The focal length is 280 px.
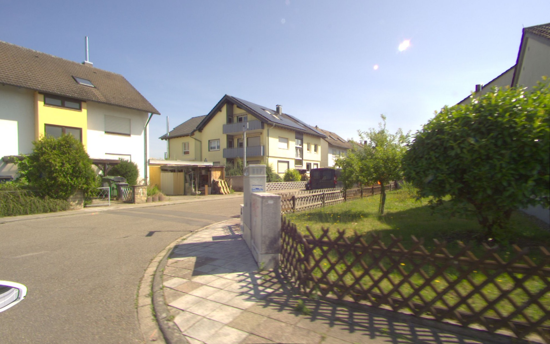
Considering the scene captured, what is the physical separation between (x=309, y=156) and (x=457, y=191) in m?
34.8

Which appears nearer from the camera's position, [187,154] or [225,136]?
[225,136]

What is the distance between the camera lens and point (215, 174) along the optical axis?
23844 mm

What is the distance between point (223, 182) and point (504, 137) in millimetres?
20949

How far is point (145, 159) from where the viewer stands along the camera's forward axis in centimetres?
2367

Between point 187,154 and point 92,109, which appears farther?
point 187,154

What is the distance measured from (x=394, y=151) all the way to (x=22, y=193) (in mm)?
14772

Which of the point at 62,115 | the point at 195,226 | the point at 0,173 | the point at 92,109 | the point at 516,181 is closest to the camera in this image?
the point at 516,181

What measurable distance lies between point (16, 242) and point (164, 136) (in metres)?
35.0

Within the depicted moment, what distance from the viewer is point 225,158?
112 ft

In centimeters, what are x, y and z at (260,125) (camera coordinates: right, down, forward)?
(-164, -549, 3080)

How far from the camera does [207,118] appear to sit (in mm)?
35299

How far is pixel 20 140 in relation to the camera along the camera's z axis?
1720 centimetres

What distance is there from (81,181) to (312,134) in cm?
2898

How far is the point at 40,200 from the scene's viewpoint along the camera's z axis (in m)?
12.3

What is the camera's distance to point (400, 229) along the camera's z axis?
639 centimetres

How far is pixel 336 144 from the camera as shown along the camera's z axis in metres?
50.9

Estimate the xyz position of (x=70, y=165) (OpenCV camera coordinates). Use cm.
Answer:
(-932, -53, 1279)

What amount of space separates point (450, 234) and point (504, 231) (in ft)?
4.02

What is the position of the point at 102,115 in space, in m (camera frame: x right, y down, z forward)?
(-12.89, -4.42, 20.99)

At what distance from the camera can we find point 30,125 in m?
17.6

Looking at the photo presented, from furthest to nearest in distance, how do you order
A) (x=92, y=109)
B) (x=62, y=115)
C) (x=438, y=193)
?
(x=92, y=109)
(x=62, y=115)
(x=438, y=193)
